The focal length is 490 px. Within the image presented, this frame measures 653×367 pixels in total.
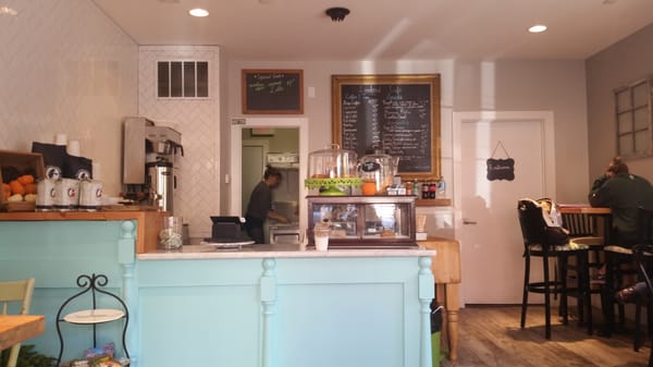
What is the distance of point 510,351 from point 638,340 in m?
0.89

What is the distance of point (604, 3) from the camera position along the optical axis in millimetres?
3756

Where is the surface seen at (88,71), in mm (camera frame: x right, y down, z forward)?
(-1728, -815, 3572)

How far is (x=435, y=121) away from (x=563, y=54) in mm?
1456

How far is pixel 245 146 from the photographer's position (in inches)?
256

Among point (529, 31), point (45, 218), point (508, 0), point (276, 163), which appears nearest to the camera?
point (45, 218)

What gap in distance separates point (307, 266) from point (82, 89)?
85.9 inches

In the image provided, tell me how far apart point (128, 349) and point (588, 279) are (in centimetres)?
362

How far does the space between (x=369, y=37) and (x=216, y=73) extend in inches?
58.3

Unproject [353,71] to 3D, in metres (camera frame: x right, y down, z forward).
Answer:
(0.28, -1.18, 5.20)

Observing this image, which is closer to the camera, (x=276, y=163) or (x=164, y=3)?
(x=164, y=3)

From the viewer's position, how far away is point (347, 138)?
16.9ft

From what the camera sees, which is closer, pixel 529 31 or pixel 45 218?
pixel 45 218

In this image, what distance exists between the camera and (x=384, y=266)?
254 centimetres

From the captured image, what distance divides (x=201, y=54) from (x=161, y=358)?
3.07 metres

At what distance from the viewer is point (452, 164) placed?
5.17 metres

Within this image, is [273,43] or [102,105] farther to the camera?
[273,43]

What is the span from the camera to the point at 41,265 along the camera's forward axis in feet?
7.78

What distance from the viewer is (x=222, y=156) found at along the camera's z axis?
15.6 feet

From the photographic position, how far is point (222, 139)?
4766 millimetres

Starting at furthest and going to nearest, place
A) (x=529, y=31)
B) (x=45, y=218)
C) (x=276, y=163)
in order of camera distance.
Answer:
(x=276, y=163)
(x=529, y=31)
(x=45, y=218)

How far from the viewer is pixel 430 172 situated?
515 cm

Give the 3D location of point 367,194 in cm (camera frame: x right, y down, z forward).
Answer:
(22, 6, 270)
